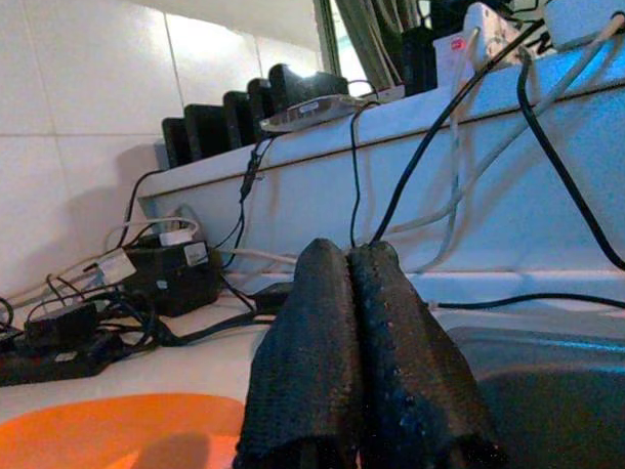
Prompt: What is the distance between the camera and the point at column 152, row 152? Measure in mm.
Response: In camera coordinates, the point at column 152, row 152 has a depth of 847 mm.

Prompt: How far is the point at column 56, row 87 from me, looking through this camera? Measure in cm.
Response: From where the picture was taken, the point at column 56, row 87 is about 73.3 cm away.

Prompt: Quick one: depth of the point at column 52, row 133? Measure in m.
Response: The distance between the lens and the point at column 52, row 133 is 0.721 m.

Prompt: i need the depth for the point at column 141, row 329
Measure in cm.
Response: The z-distance from the camera to the point at column 141, row 329 is 55.7 cm.

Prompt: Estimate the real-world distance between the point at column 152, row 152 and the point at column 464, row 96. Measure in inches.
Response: Straight-line distance, the point at column 152, row 152 to the point at column 464, row 96: 26.5 in.

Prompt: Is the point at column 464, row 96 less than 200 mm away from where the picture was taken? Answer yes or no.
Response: No

